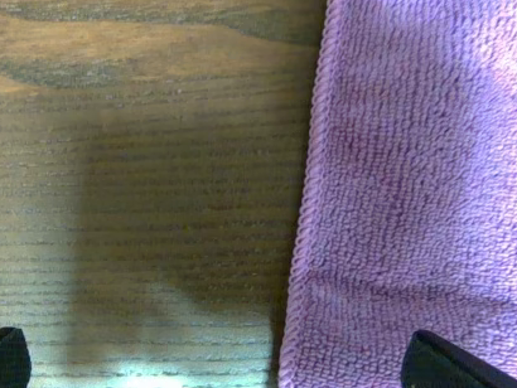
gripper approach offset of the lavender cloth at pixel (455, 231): 3 centimeters
